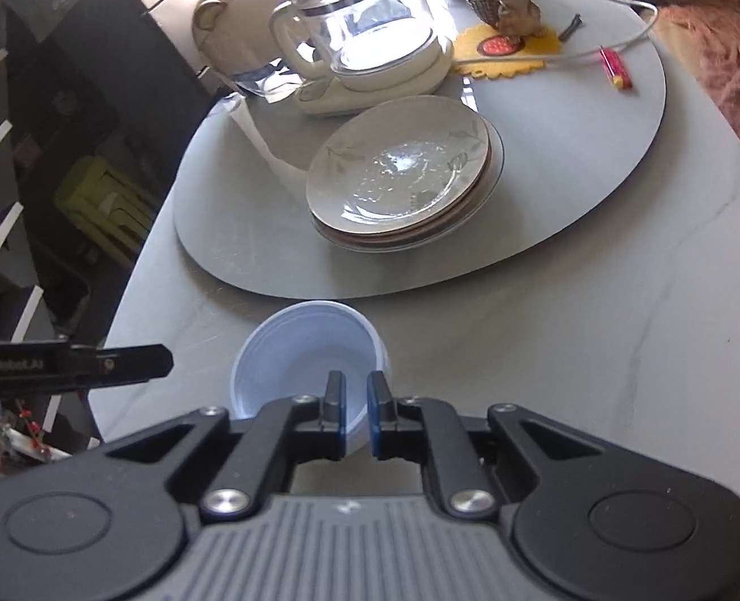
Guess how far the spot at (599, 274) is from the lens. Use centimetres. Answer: Approximately 31.3 centimetres.
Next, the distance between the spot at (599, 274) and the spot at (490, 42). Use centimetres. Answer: Approximately 40.0 centimetres.
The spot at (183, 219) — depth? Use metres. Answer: Approximately 0.567 metres.
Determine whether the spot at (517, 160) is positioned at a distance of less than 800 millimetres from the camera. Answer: Yes.
